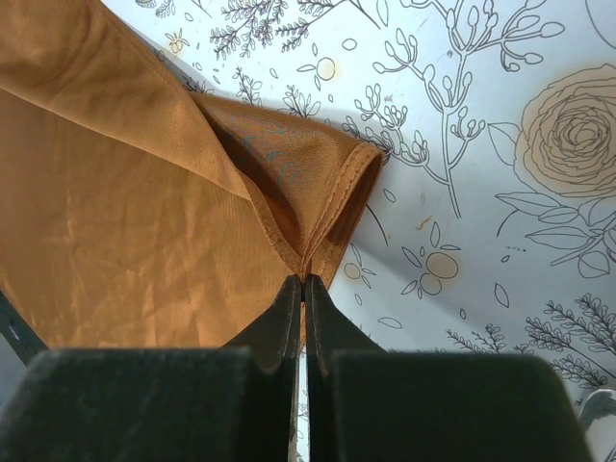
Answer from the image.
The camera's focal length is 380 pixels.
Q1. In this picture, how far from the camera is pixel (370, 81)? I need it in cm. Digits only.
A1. 14.8

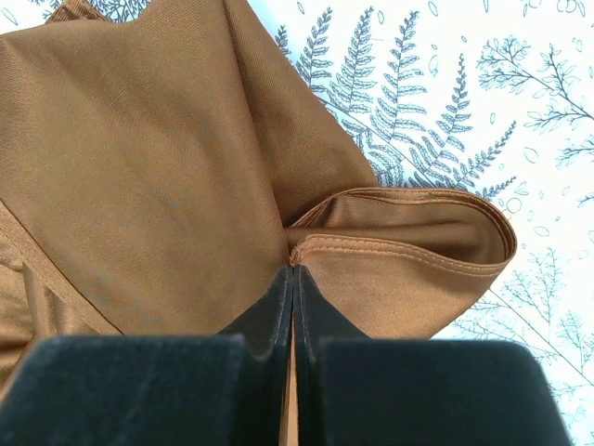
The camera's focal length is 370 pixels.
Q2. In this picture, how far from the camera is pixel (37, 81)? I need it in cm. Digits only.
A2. 13.8

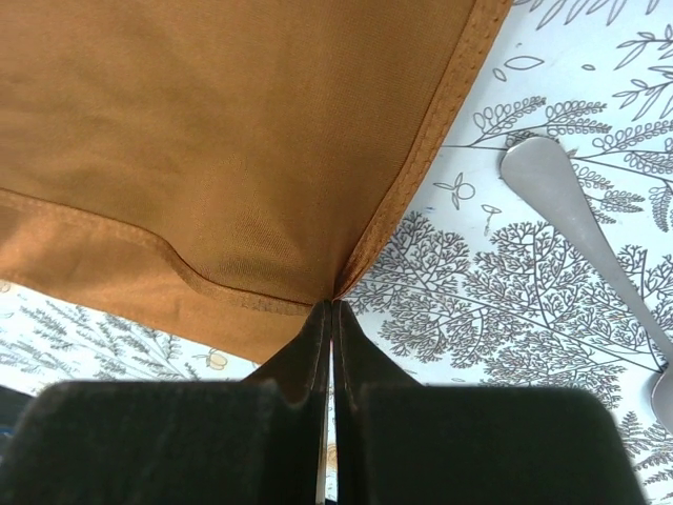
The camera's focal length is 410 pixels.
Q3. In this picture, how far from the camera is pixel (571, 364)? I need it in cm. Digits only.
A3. 17.2

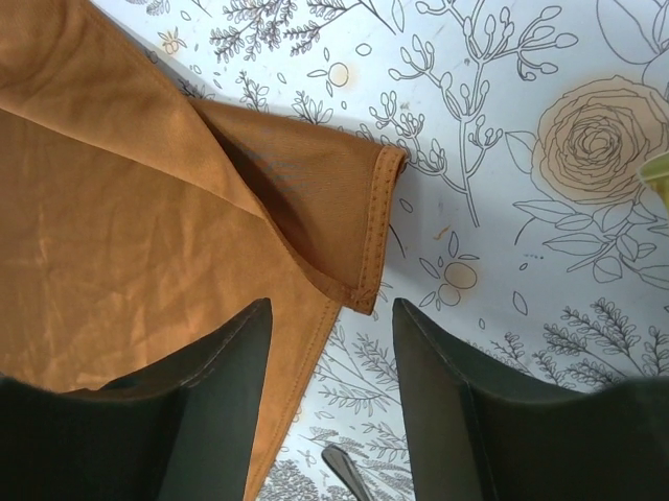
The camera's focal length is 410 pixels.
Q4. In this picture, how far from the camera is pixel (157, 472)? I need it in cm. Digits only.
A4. 6.3

